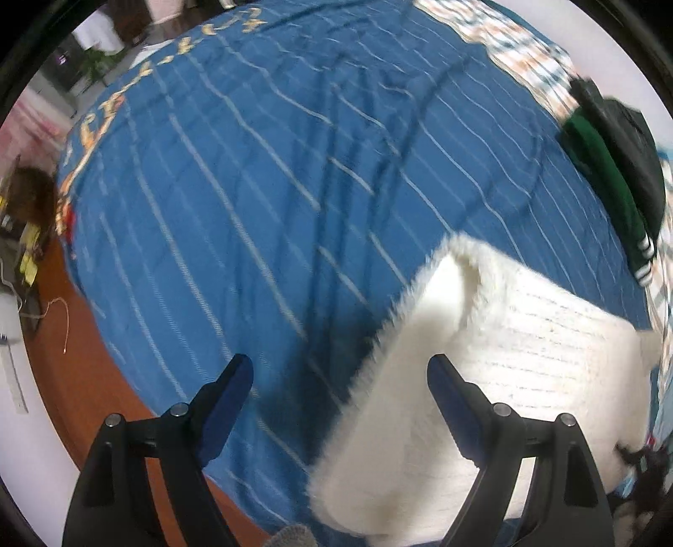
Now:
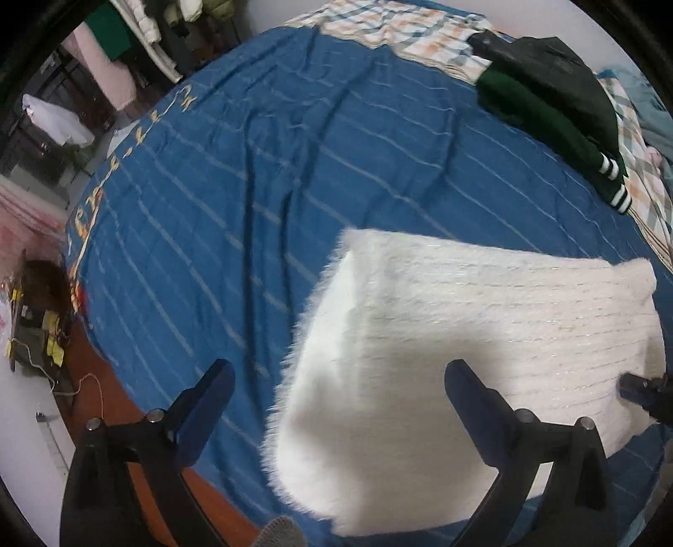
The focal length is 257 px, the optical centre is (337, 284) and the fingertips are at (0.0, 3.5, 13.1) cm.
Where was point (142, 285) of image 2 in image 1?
[157, 222]
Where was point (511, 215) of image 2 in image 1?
[567, 260]
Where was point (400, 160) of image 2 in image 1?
[495, 172]
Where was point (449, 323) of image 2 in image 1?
[522, 353]
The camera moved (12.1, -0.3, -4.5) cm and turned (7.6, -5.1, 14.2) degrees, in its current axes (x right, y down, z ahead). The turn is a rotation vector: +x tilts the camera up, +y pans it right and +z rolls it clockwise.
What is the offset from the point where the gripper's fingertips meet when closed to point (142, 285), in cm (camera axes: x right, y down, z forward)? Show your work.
Match in image 1: (157, 222)
Lens distortion: too large to triangulate
Estimated depth ≈ 23.7 cm
Right of the camera ≈ -22.9 cm
Down from the camera ≈ 0.2 cm
Offset = (right, down, depth) - fingertips = (-22.9, 0.2, 23.7) - (0.0, 3.5, 13.1) = (-22.9, -3.3, 10.6) cm
Would closing now pinch that exact spot? no
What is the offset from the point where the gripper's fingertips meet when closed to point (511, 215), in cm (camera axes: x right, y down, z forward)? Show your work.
Match in image 1: (567, 260)
Lens distortion: too large to triangulate
Estimated depth ≈ 20.6 cm
Right of the camera ≈ 17.2 cm
Down from the camera ≈ -6.9 cm
Offset = (right, down, depth) - fingertips = (17.2, -6.9, 20.6) - (0.0, 3.5, 13.1) = (17.2, -10.4, 7.5) cm
Would closing now pinch that exact spot? no
